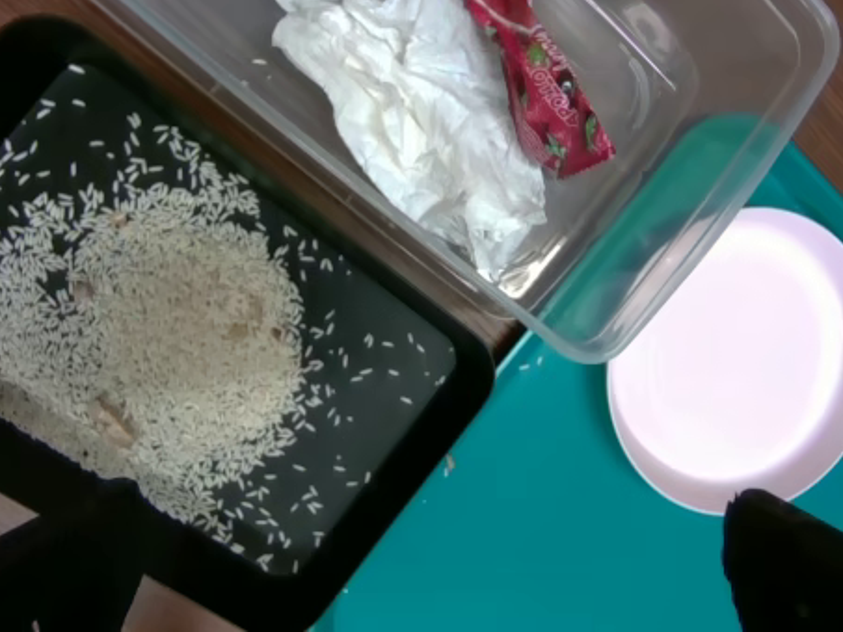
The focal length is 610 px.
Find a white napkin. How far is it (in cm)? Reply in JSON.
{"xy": [389, 45], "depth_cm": 28.6}
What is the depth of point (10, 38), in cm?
27.3
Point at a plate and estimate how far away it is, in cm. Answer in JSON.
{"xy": [741, 381], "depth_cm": 37.9}
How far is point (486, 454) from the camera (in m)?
0.35
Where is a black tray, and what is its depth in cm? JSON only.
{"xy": [393, 443], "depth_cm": 34.2}
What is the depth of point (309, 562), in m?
0.34
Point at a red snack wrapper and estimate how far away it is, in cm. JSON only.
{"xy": [568, 145], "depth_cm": 28.8}
